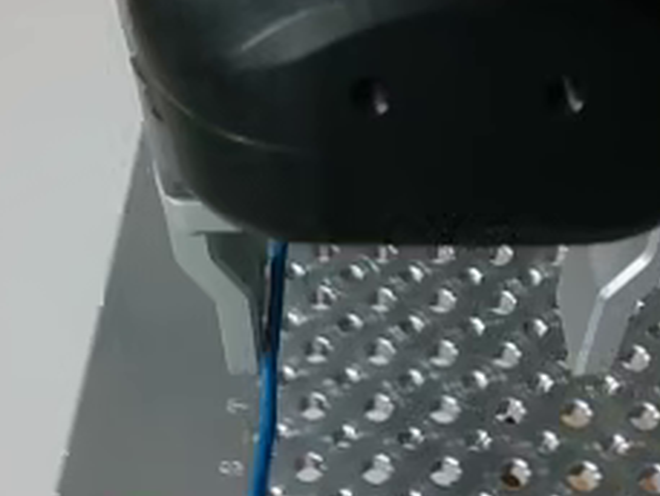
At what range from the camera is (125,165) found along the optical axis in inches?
13.29

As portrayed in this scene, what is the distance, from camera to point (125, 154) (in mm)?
342

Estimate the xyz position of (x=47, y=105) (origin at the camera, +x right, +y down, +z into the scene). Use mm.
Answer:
(-113, -57, 359)

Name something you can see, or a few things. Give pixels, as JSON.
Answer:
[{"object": "cable", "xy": [266, 413]}]

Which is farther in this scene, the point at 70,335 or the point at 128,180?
the point at 128,180

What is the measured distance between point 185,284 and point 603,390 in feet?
0.459

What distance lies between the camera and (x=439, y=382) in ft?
0.884

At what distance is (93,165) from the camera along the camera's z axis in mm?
337

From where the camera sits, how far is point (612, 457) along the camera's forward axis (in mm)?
252

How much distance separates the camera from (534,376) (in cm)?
26.9

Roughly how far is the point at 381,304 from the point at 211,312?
5.6cm

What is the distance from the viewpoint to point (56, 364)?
0.280 metres

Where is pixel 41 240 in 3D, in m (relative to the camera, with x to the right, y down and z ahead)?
(-0.101, -0.002, 0.313)

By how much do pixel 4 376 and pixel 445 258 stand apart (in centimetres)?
14.8

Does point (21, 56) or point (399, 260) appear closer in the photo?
point (399, 260)

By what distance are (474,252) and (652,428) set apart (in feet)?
0.270

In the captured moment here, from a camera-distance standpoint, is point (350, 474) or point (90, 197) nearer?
point (350, 474)

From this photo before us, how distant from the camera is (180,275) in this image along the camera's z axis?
0.976 ft
